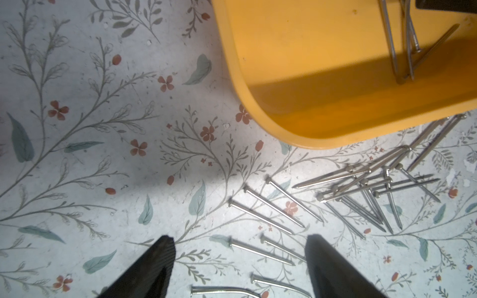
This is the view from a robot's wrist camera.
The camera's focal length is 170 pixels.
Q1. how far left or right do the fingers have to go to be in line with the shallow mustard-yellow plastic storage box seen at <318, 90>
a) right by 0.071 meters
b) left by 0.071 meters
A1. a) right by 0.071 meters

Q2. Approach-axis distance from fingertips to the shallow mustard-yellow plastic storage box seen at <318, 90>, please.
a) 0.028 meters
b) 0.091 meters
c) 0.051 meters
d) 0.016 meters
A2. b) 0.091 meters

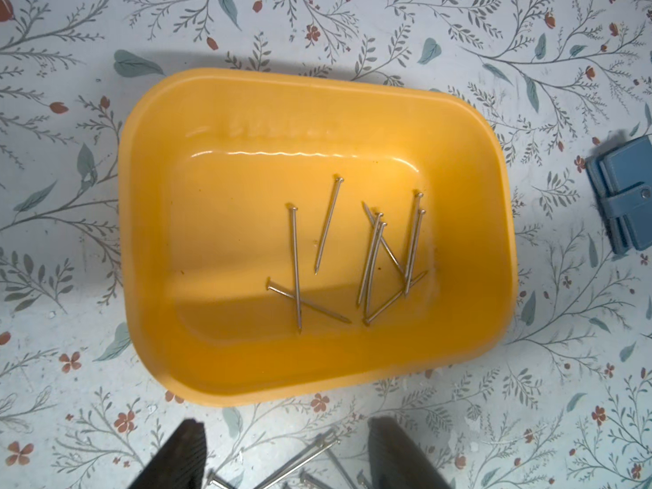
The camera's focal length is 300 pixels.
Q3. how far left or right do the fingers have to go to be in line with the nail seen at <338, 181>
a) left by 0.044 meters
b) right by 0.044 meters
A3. b) right by 0.044 meters

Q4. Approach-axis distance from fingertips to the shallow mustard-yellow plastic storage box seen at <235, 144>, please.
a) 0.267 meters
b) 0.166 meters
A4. b) 0.166 meters

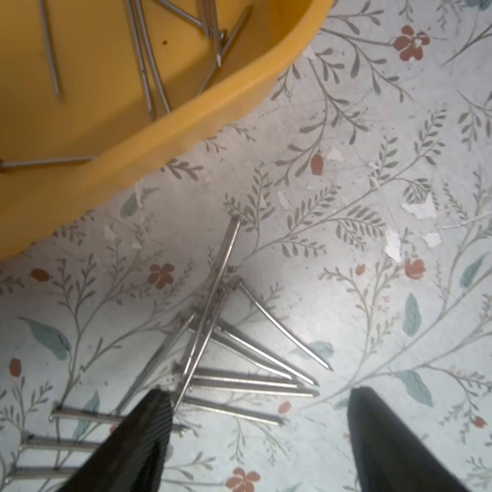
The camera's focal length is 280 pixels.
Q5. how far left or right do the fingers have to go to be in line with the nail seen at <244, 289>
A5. left by 0.006 meters

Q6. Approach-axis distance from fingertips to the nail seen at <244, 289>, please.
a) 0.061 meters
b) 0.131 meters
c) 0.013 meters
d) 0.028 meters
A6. a) 0.061 meters

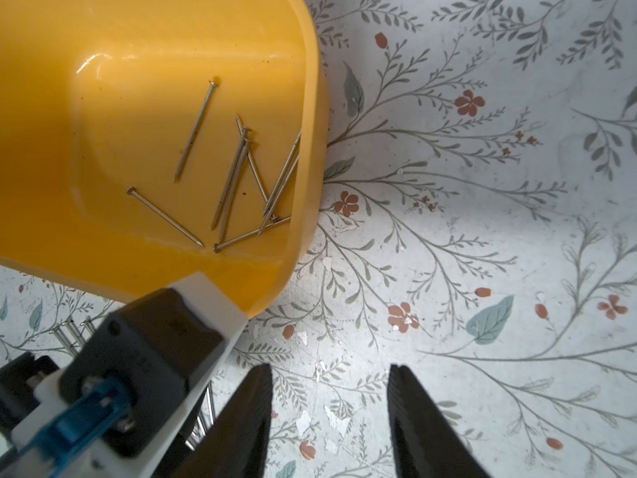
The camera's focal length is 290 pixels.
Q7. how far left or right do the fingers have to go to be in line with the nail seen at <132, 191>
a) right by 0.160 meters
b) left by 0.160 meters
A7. b) left by 0.160 meters

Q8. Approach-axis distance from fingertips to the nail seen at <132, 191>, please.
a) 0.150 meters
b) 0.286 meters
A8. a) 0.150 meters

